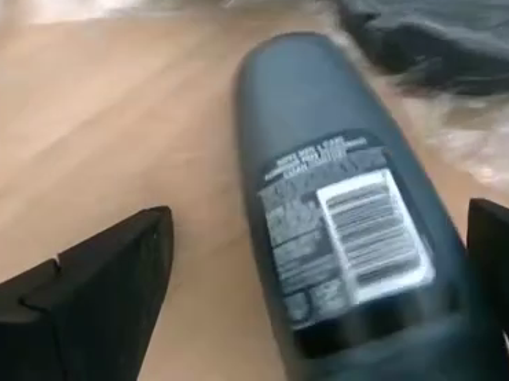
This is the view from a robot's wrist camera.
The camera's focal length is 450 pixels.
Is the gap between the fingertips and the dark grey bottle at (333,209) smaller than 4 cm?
Yes.
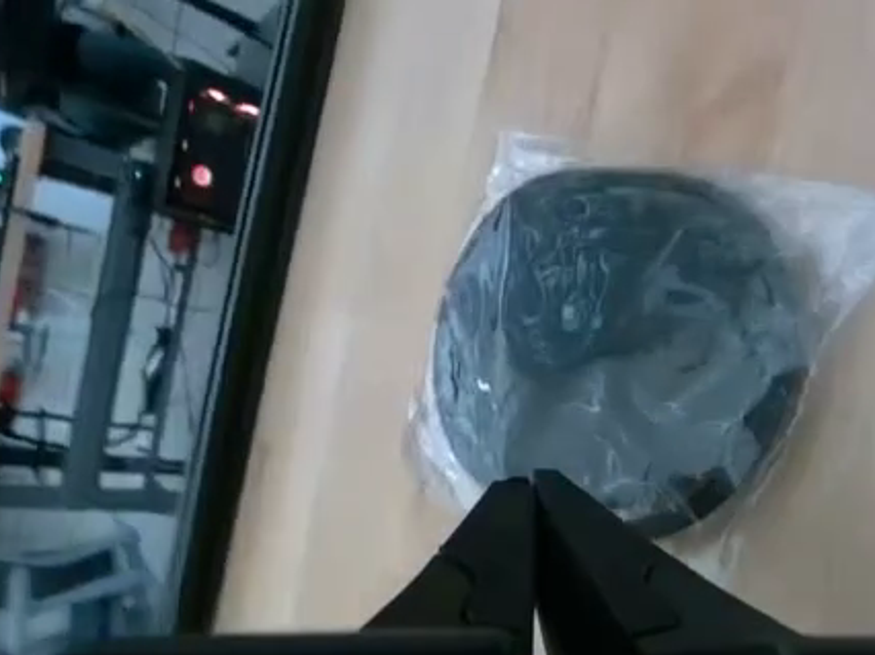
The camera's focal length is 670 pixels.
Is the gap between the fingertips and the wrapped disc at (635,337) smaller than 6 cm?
Yes.
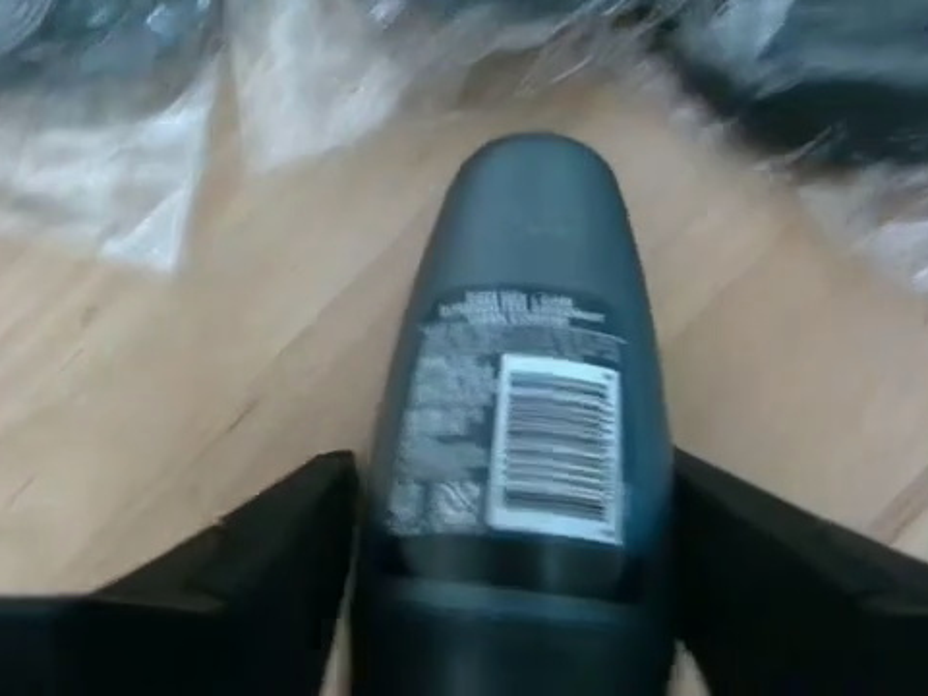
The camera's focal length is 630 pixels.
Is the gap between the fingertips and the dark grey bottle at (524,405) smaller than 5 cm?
Yes.
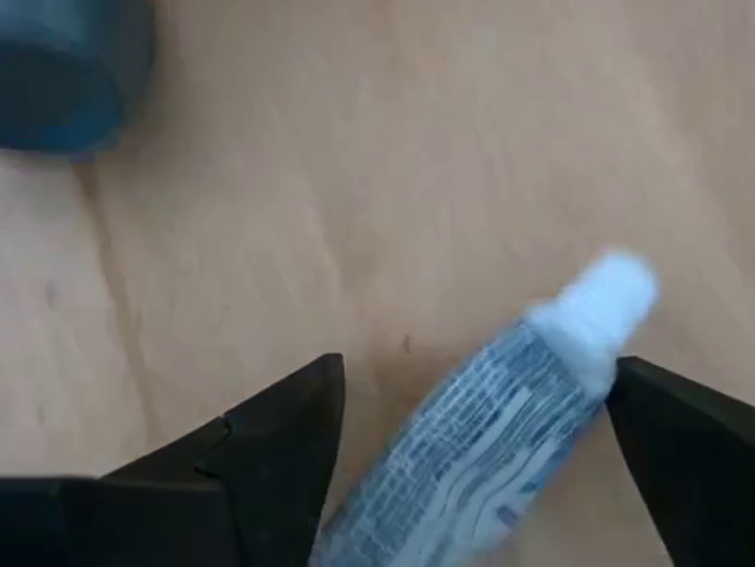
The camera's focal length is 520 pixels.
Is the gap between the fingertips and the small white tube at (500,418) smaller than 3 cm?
Yes.
